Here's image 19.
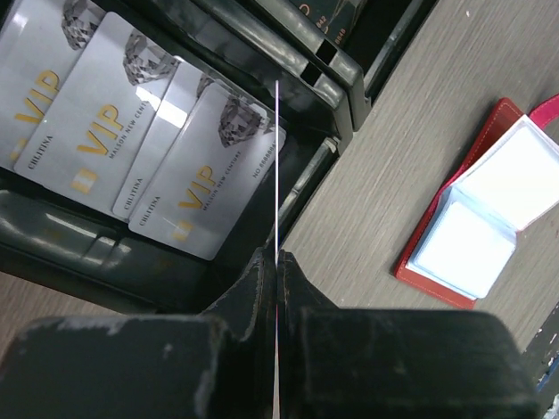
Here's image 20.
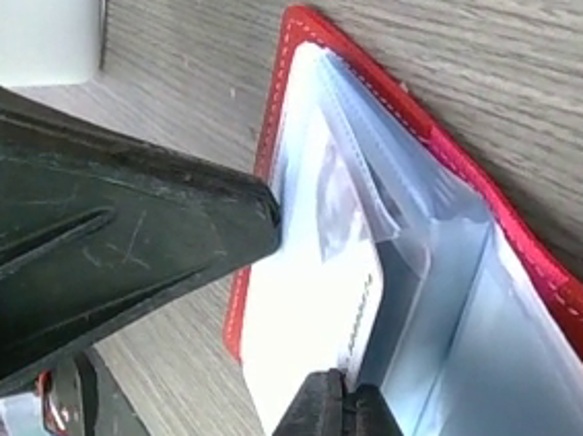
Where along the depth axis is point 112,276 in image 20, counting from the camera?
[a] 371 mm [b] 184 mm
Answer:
[b]
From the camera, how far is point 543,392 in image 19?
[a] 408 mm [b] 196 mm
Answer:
[a]
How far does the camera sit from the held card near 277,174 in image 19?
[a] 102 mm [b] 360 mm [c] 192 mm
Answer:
[c]
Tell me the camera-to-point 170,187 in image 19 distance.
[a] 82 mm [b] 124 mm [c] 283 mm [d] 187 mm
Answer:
[d]
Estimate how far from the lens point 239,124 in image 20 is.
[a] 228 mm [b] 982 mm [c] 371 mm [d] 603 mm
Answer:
[a]
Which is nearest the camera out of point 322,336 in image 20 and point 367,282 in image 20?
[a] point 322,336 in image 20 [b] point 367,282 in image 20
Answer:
[b]
